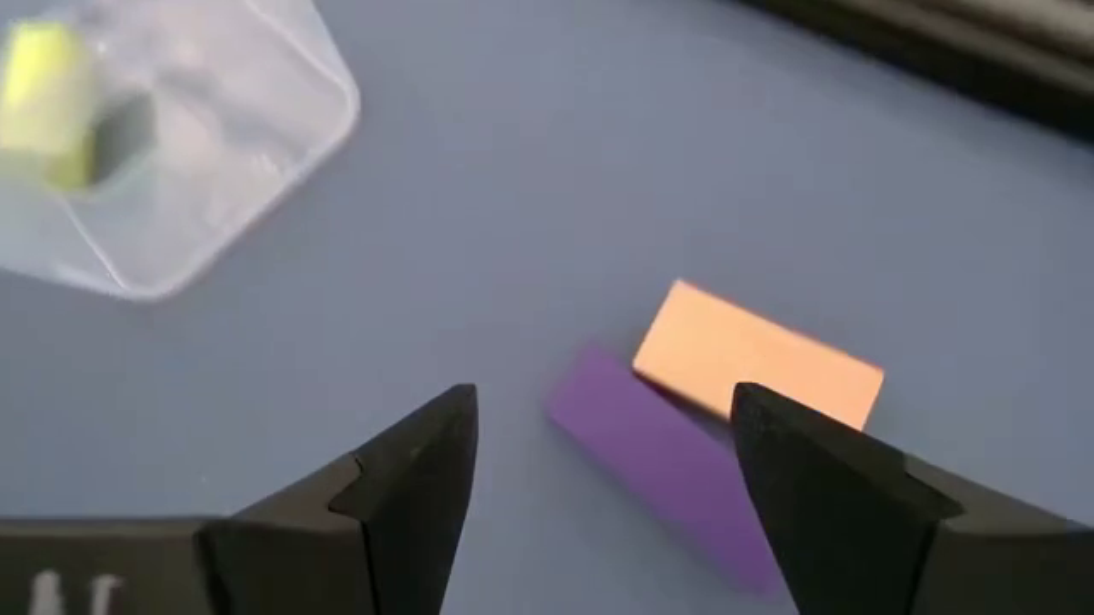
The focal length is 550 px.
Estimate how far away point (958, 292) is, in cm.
16.3
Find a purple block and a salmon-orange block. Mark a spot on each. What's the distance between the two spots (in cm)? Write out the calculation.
Purple block: pixel (670, 462), depth ≈ 15.4 cm
Salmon-orange block: pixel (715, 347), depth ≈ 15.7 cm
Gap across the image ≈ 3.4 cm
Depth gap = 15.7 - 15.4 = 0.3 cm
Straight-line distance = sqrt(gap across the image^2 + depth gap^2) = sqrt(3.4^2 + 0.3^2) = 3.4 cm
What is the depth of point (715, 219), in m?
0.182
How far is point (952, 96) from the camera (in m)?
0.182
